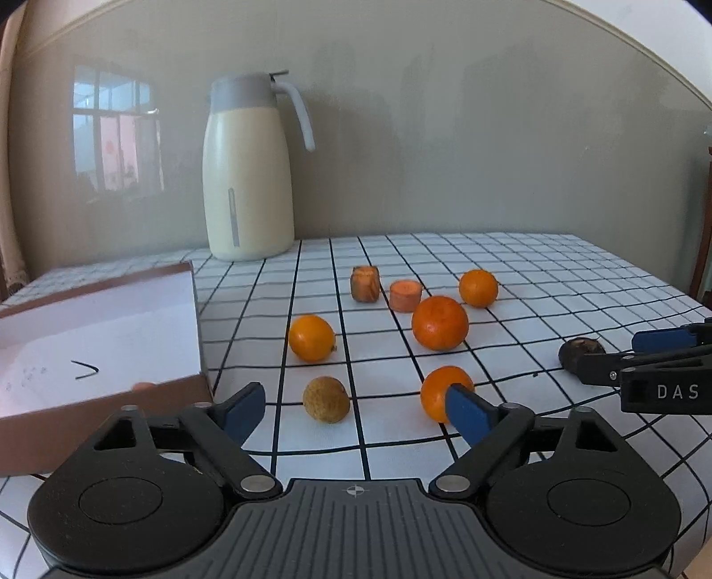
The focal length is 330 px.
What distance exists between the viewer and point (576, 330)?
0.264 meters

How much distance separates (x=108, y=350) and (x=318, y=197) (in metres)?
0.407

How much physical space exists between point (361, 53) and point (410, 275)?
0.395 meters

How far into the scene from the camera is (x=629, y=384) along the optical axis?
4.52 inches

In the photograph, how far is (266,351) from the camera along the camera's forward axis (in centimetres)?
25.3

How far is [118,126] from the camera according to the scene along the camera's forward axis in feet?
1.400

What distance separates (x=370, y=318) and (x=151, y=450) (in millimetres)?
244

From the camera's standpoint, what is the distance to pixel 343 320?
0.974 feet

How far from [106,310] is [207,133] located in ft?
0.905

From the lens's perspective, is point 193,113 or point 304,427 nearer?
point 304,427

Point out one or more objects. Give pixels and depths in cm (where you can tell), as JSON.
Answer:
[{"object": "small brown round fruit", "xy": [325, 398], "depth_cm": 17.5}, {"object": "cream jug", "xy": [247, 169], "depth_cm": 39.8}, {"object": "small orange", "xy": [438, 387]}]

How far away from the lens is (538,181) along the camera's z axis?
561 millimetres

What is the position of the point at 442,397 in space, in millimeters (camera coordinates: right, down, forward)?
(46, 48, 170)

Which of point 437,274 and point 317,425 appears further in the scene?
point 437,274

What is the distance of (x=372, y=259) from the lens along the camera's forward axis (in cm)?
44.7

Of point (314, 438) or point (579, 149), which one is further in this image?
point (579, 149)

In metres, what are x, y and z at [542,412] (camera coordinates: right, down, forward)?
(0.118, 0.066, 0.179)

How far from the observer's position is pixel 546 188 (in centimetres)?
56.8
